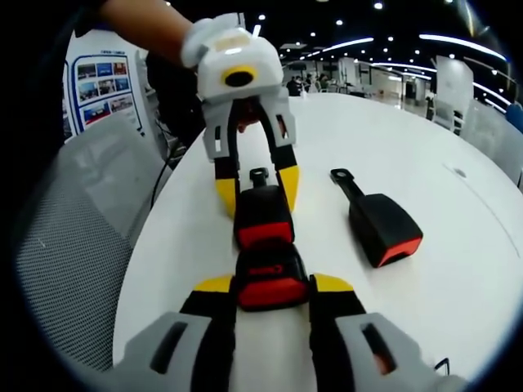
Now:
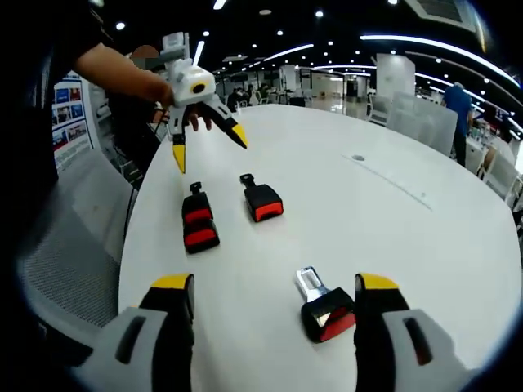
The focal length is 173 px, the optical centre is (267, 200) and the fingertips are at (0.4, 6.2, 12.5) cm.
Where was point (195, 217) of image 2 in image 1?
[265, 235]
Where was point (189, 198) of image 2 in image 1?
[249, 193]
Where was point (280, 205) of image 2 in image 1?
[418, 242]
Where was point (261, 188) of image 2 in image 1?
[379, 202]
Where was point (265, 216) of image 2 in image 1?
[391, 258]
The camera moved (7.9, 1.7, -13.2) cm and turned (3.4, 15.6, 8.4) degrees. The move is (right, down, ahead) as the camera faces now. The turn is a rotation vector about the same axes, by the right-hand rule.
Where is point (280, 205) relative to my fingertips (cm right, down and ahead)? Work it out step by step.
In image 1: (418, 242)
Lens distortion: too large to triangulate
Depth ≈ 26.1 cm
Right of the camera = (x - centre x) · depth / focal length = (280 - 267) · 26.1 / 173 = 2.0 cm
Down from the camera = (y - centre y) · depth / focal length = (205 - 200) · 26.1 / 173 = 0.8 cm
From the fingertips = (right, down, depth) - fingertips = (2.0, 0.8, 26.1) - (0.4, 6.2, 12.5) = (1.6, -5.4, 13.6) cm
Between the fingers? no
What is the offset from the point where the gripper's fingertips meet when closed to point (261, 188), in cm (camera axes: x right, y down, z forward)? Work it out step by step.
In image 1: (379, 202)
Lens distortion: too large to triangulate
Depth ≈ 29.1 cm
Right of the camera = (x - centre x) · depth / focal length = (261 - 267) · 29.1 / 173 = -1.0 cm
Down from the camera = (y - centre y) · depth / focal length = (188 - 200) · 29.1 / 173 = -2.0 cm
From the fingertips = (right, down, depth) - fingertips = (-1.0, -2.0, 29.1) - (0.4, 6.2, 12.5) = (-1.4, -8.2, 16.6) cm
Between the fingers? no
